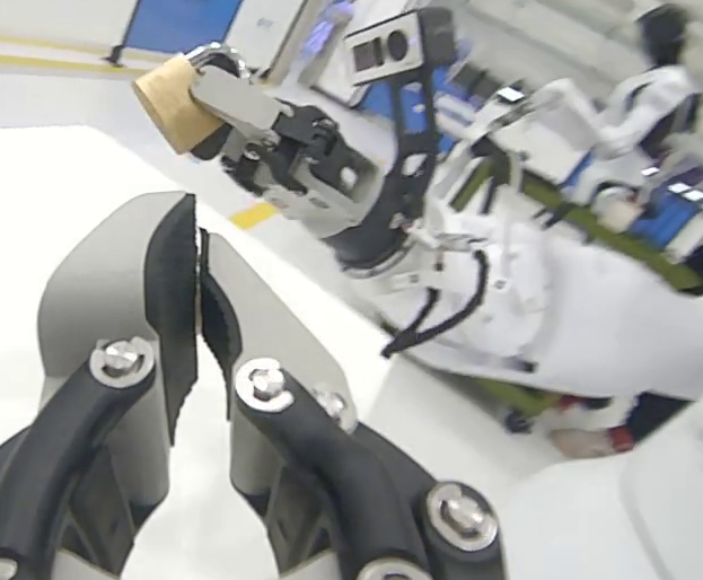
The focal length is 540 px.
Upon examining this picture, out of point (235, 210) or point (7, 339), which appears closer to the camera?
point (7, 339)

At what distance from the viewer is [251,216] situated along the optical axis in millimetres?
2553

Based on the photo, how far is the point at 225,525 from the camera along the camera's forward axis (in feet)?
1.288

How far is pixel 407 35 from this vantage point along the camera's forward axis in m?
0.318

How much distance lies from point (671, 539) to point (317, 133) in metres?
0.226

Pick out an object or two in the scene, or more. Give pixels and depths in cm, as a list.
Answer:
- padlock [173,103]: 25.9 cm

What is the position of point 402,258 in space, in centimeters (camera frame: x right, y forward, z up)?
(3.0, 34.9, 1.9)

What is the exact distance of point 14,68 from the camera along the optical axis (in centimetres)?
230.1

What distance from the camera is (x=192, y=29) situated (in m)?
3.951

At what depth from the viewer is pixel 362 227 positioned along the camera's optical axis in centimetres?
33.3

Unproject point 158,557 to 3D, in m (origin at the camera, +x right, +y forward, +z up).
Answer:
(-0.122, 0.339, -0.174)

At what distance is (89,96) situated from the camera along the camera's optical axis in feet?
8.456

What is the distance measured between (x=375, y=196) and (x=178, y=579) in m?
0.267

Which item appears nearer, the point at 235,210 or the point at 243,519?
the point at 243,519

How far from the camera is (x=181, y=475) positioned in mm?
399

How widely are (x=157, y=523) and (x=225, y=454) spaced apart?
9.3 centimetres

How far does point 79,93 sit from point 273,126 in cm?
282.6
